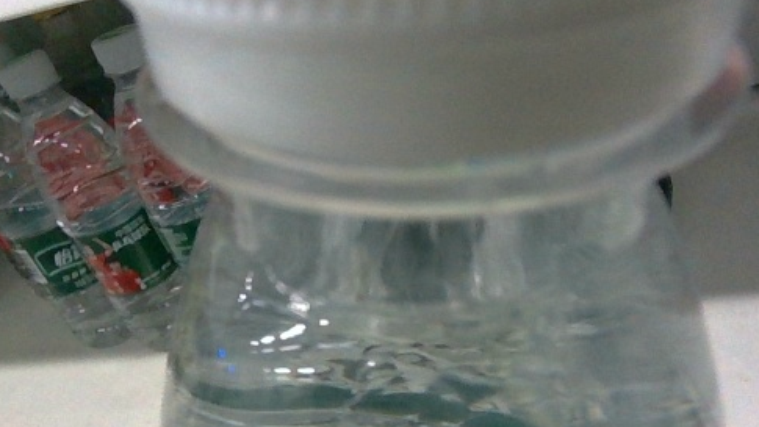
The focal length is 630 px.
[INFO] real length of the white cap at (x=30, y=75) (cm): 3.2
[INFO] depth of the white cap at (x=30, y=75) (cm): 36.2
